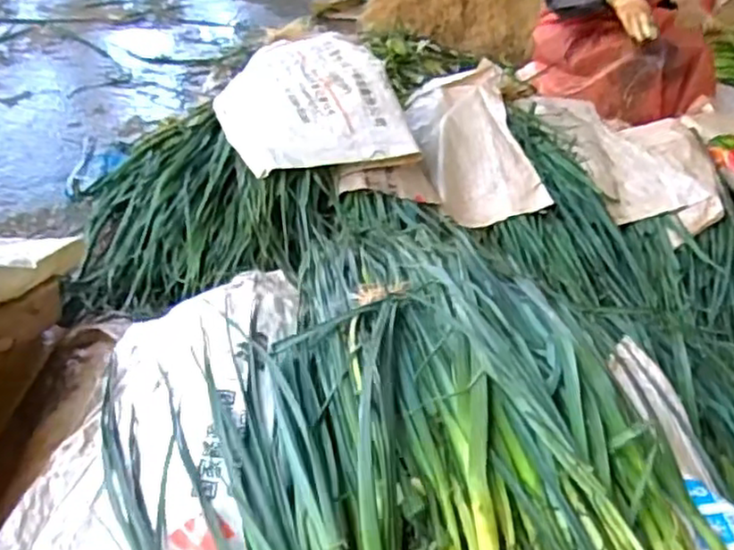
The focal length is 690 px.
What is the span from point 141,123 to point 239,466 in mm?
1473

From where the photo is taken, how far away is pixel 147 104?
1.989m

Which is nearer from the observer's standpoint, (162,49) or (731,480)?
(731,480)

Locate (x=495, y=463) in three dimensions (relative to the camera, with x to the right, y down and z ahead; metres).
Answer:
(0.112, 0.165, 0.600)

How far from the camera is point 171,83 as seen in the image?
85.34 inches

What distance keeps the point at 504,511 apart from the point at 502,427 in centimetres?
9.8

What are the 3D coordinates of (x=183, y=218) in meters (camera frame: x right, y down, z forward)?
(-0.330, -0.102, 1.237)

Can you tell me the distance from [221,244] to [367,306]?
1.428 feet

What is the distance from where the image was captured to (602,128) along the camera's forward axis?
1692 millimetres

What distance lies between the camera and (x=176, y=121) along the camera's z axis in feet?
5.357

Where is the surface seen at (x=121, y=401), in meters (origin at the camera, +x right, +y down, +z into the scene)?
(-0.263, 0.136, 0.739)

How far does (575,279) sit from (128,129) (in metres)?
1.252

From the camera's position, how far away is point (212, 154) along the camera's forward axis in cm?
127.8

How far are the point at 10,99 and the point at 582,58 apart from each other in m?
1.607

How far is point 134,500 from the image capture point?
599 millimetres

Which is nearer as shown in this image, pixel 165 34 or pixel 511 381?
pixel 511 381

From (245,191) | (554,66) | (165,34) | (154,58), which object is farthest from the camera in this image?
(165,34)

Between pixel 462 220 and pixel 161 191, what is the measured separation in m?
0.570

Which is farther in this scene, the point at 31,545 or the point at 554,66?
the point at 554,66

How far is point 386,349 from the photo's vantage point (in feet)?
2.410

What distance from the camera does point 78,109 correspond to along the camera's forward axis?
1.920m

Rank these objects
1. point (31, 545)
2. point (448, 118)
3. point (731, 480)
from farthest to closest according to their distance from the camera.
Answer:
point (448, 118), point (731, 480), point (31, 545)

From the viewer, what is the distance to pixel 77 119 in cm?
185.4
